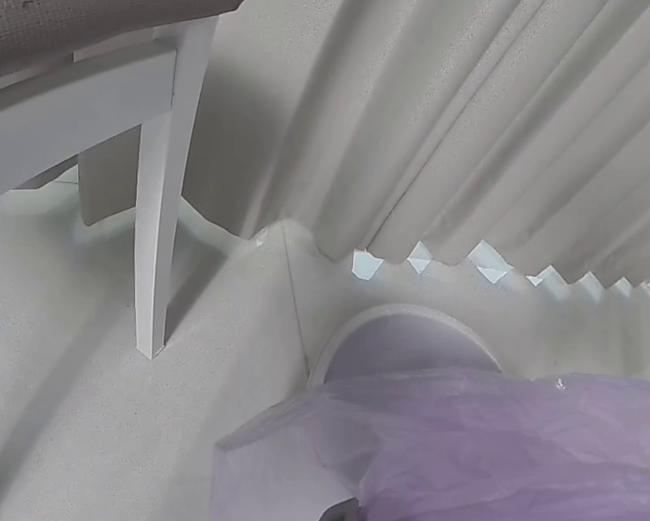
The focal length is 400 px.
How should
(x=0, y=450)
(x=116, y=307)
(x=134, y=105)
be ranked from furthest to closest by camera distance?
1. (x=116, y=307)
2. (x=0, y=450)
3. (x=134, y=105)

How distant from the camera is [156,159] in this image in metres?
0.272

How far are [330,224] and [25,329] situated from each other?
1.526ft

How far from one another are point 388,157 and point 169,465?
1.560 feet

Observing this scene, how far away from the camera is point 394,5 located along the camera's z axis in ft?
1.438

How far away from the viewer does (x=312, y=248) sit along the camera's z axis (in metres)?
0.724

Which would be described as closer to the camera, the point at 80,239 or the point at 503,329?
the point at 80,239

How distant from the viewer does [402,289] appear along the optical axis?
0.744 meters

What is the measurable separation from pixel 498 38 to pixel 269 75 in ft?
0.883

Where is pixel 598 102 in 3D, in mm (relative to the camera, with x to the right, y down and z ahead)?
(399, -244, 508)

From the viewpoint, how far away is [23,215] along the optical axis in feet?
1.792

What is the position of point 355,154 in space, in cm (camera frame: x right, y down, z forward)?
(4.2, -15.3, 57.7)

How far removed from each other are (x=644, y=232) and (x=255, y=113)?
38.82 inches

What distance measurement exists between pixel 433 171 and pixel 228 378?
410 millimetres

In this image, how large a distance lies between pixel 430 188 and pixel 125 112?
48.4 cm

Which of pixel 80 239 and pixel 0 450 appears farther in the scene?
pixel 80 239

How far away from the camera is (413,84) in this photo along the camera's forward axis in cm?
47.0

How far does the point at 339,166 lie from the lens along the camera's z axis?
60.9 centimetres

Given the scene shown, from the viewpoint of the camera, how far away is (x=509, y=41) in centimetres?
42.0

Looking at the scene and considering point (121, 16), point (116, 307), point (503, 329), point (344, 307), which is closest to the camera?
point (121, 16)

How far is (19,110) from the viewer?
0.120 meters

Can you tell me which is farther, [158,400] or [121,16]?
[158,400]

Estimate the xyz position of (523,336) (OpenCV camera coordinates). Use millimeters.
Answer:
(426, 159, 796)
